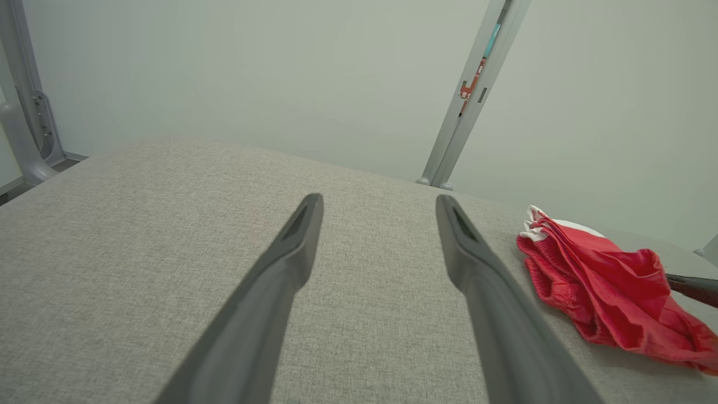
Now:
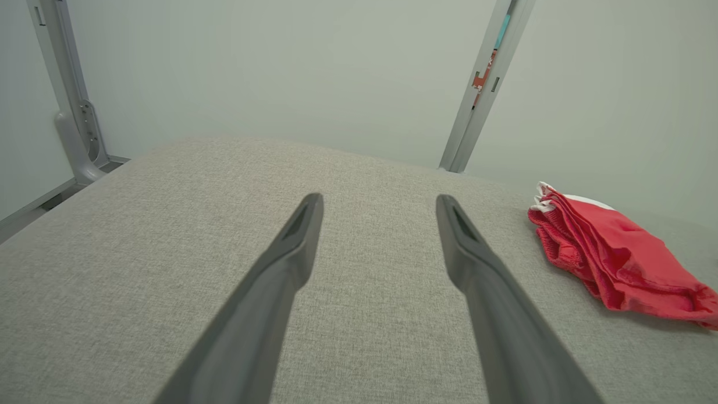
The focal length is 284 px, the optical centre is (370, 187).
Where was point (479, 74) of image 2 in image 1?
[466, 83]
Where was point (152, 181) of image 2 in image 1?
[86, 197]
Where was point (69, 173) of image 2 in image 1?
[16, 172]
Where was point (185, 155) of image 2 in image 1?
[133, 163]
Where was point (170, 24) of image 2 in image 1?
[134, 12]
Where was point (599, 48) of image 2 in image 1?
[588, 62]
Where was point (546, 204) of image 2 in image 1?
[537, 232]
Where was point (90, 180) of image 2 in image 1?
[40, 179]
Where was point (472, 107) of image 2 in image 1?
[458, 117]
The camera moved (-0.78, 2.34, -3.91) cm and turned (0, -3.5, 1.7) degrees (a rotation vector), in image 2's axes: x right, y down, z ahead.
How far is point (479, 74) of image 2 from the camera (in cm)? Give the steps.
Match in image 1: (466, 83)
Lens distortion: small
With the camera's turn undone = (466, 83) rotated by (0, 3.5, -1.7) degrees = (483, 78)
Shift in x = 483 - 479 = 4 px, too small to triangulate
Depth by eye: about 67.4 cm
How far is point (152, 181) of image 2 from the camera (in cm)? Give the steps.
Match in image 1: (86, 197)
Lens distortion: too large to triangulate
Depth by eye: about 31.3 cm
